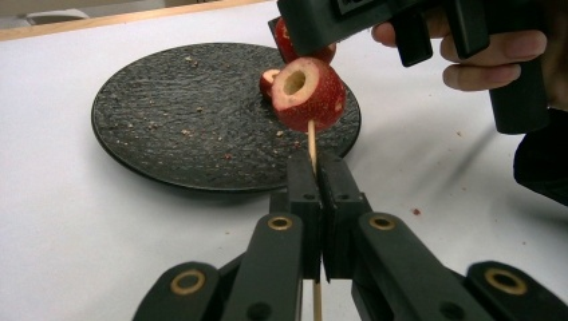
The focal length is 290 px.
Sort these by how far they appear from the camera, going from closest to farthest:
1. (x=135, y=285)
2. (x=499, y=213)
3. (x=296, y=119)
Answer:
1. (x=296, y=119)
2. (x=135, y=285)
3. (x=499, y=213)

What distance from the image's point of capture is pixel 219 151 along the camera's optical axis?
0.206 meters

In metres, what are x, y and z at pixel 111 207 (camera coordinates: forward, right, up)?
(0.177, -0.106, -0.029)

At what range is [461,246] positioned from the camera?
18.4 centimetres

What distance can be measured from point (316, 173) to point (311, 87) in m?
0.036

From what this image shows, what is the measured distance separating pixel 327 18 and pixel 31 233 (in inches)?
7.52

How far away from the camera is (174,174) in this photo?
0.175m

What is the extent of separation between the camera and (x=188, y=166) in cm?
18.6

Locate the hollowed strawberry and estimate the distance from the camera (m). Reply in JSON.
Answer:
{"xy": [318, 100], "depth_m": 0.117}

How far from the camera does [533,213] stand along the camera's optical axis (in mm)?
210

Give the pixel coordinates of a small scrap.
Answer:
[268,79]

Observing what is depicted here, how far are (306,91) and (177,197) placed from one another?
0.118 meters

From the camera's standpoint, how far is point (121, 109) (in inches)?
8.54

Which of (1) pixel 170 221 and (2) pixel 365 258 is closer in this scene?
(2) pixel 365 258

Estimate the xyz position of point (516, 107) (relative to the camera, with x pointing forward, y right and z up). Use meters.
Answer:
(0.174, 0.140, 0.032)

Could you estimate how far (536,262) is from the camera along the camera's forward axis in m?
0.180

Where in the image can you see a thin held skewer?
[311,138]

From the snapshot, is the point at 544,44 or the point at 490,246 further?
the point at 490,246

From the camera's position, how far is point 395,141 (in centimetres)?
25.8

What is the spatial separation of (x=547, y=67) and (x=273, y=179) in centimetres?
17.7
